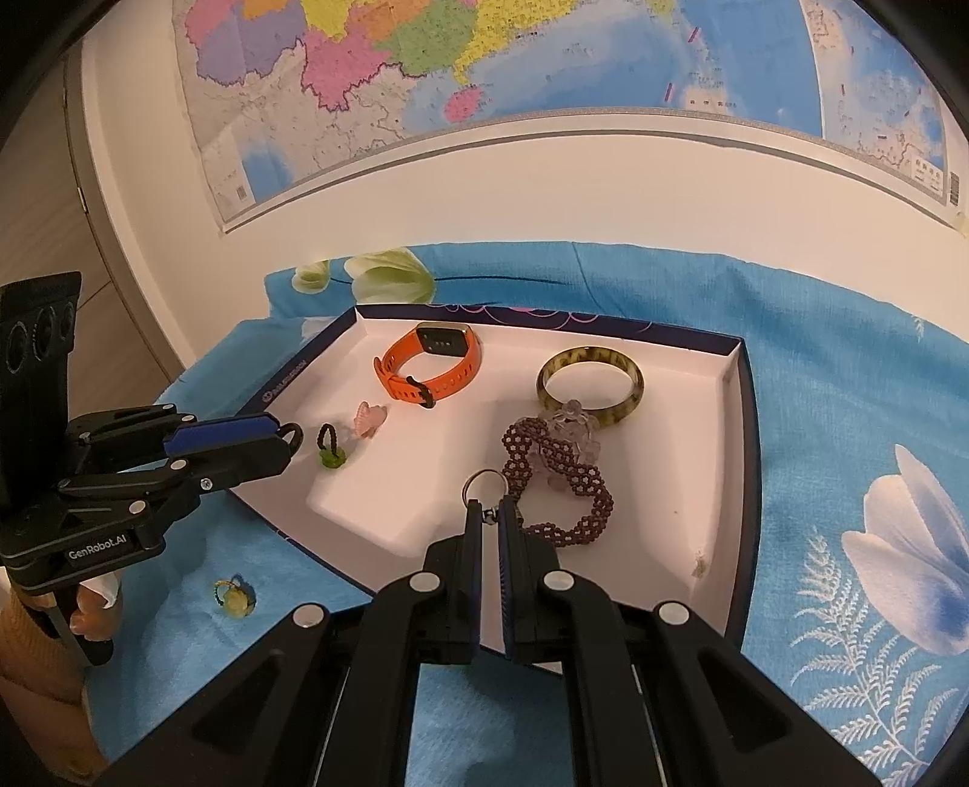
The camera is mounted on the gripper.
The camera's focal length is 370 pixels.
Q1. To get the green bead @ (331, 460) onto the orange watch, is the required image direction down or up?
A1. up

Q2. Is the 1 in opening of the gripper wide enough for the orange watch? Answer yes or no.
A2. no

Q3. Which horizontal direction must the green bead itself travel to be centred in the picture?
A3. right

